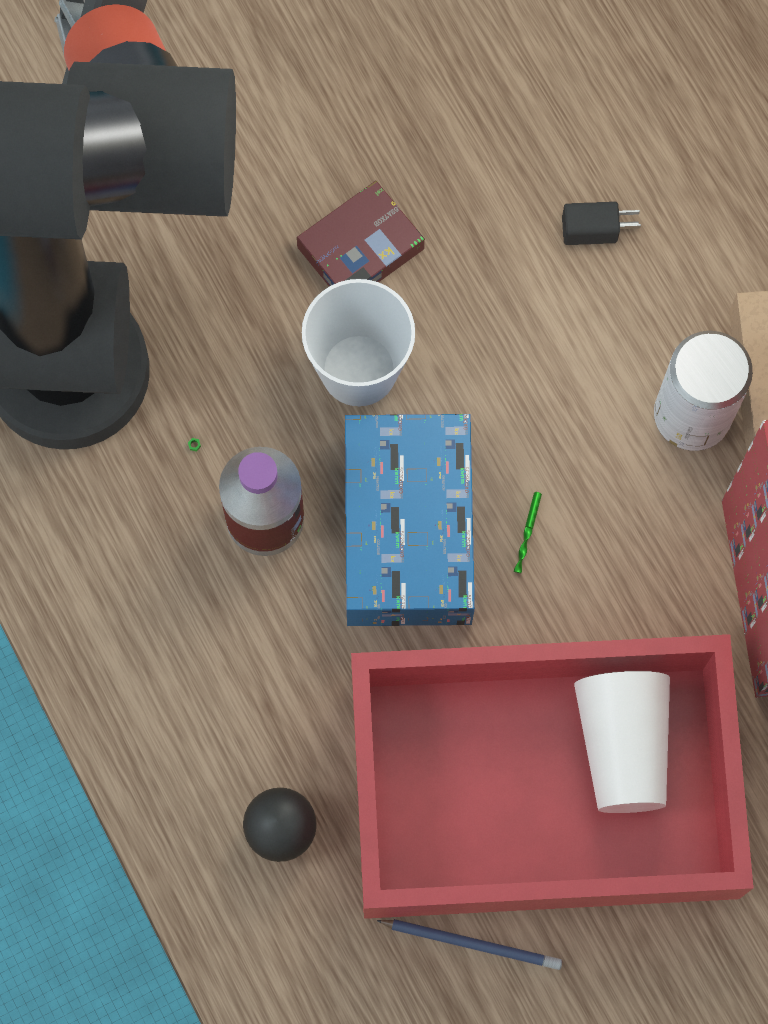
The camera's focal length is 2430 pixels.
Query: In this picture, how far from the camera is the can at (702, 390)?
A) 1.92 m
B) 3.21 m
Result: A
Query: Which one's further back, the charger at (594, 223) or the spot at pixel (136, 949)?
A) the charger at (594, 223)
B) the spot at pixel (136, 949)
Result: B
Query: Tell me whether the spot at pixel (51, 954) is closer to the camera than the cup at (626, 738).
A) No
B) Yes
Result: A
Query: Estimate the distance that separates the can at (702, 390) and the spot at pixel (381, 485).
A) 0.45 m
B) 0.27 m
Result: B
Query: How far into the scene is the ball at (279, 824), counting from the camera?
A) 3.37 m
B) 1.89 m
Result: B
